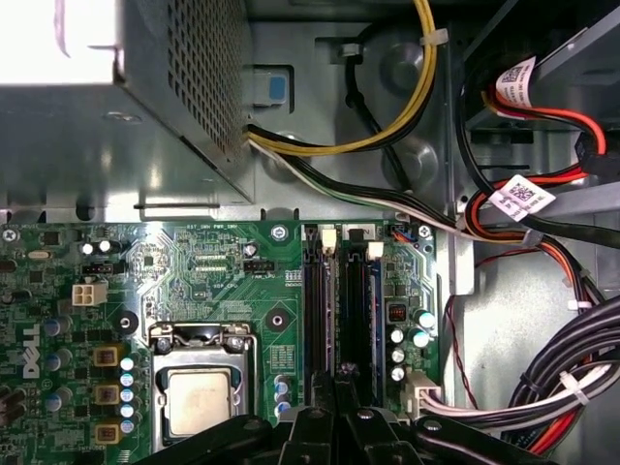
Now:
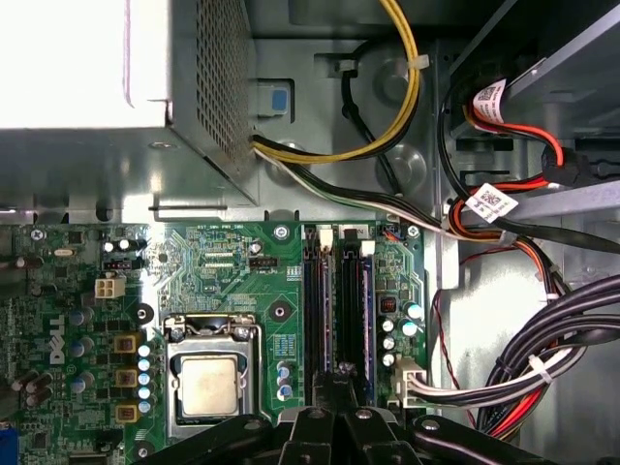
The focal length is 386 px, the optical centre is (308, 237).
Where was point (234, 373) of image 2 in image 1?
[227, 388]
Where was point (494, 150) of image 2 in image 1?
[511, 143]
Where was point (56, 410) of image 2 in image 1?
[30, 429]
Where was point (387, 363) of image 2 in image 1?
[396, 378]
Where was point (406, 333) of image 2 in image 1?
[417, 344]
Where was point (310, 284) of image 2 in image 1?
[311, 290]
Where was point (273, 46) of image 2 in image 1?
[271, 29]
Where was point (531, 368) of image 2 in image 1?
[563, 387]
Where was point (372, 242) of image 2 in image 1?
[380, 244]
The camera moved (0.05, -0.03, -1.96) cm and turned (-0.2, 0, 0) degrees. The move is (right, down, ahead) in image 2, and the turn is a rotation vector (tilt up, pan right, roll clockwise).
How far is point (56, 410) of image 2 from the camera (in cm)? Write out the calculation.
Match in image 1: (30, 429)
Lens distortion: small
Corrected for the turn = (30, 429) rotated by (0.2, 0, 0) degrees = (30, 427)
Shift in x = 30 - 56 = -26 px
Pixels from centre = 30 - 308 = -278 px
Depth = (focal length × move right - pixels from centre × move ahead) / shift = (386 × 0.05 - (-278) × (-1.96)) / (-26) = (19.3 - 544.88) / (-26) = -525.58 / (-26) = 20.2 cm
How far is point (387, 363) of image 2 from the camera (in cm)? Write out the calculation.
Match in image 1: (396, 378)
Lens distortion: small
Corrected for the turn = (396, 378) rotated by (0.2, 0, 0) degrees = (396, 376)
Shift in y = 376 - 363 = 13 px
Pixels from centre = 376 - 237 = 139 px
Depth = (focal length × move down - pixels from centre × move ahead) / shift = (386 × (-0.03) - 139 × (-1.96)) / 13 = (-11.58 - (-272.44)) / 13 = 260.86 / 13 = 20.1 cm
